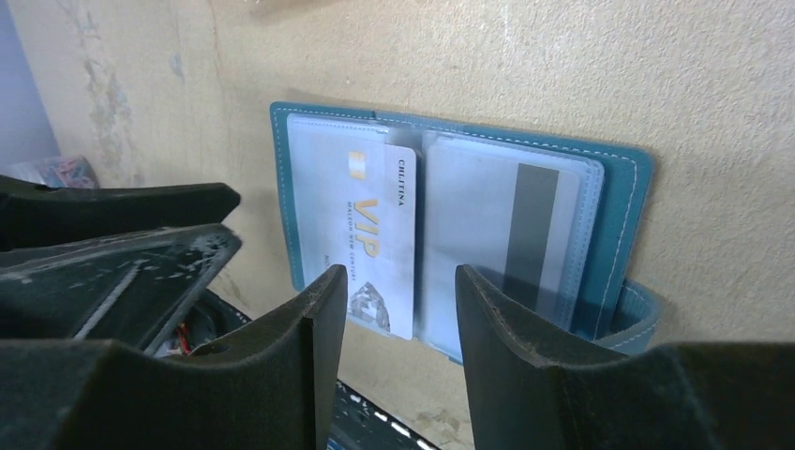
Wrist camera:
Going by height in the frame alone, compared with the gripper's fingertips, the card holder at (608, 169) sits higher.
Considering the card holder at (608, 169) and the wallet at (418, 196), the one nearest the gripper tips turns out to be the wallet.
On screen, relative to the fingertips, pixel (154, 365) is lower.
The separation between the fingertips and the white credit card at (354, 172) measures 5 centimeters.
